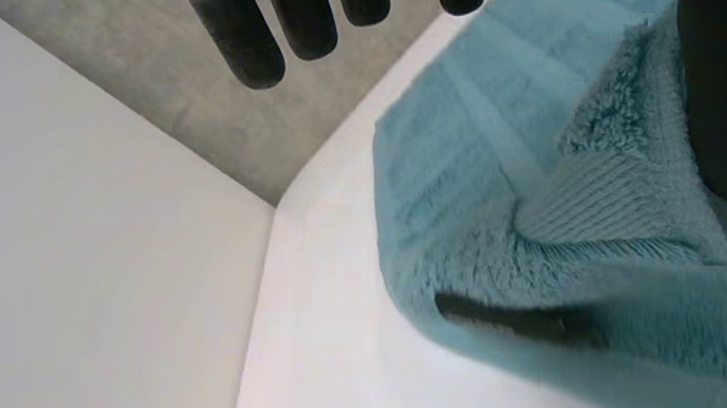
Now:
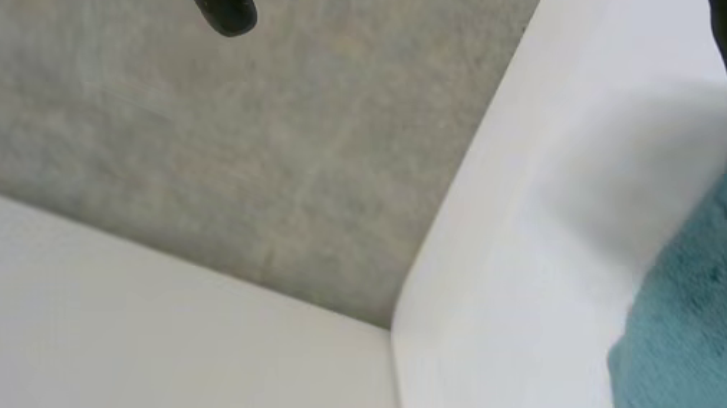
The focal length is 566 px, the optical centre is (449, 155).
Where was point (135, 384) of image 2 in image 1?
[34, 168]
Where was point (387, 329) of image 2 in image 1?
[274, 206]
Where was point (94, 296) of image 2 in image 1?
[11, 89]
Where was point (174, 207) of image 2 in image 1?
[107, 40]
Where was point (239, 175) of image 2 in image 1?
[176, 30]
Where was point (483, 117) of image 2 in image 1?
[411, 46]
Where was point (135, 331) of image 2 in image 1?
[44, 129]
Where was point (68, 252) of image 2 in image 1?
out of view
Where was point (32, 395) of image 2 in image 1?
out of view
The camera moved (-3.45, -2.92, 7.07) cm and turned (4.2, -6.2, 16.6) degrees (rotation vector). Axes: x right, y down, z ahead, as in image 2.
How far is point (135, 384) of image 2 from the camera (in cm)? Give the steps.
Same point in image 1: (34, 168)
Lens distortion: small
Corrected for the turn = (34, 168) rotated by (-4.2, 6.2, -16.6) degrees = (142, 310)
Disparity in y = 310 - 384 = -74 px
Pixels from centre = 310 - 155 = 155 px
Depth = (focal length * move down - pixels from centre * move ahead) / disparity = (566 * (-2.92) - 155 * 7.07) / (-74) = (-1652.72 - 1095.85) / (-74) = -2748.57 / (-74) = 37.1 cm
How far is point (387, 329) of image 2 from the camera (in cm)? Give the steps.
Same point in image 1: (274, 206)
Lens distortion: small
Corrected for the turn = (274, 206) rotated by (-4.2, 6.2, -16.6) degrees = (364, 285)
Disparity in y = 285 - 329 = -44 px
Pixels from centre = 285 - 155 = 130 px
Depth = (focal length * move down - pixels from centre * move ahead) / disparity = (566 * (-2.92) - 130 * 7.07) / (-44) = (-1652.72 - 919.1) / (-44) = -2571.82 / (-44) = 58.5 cm
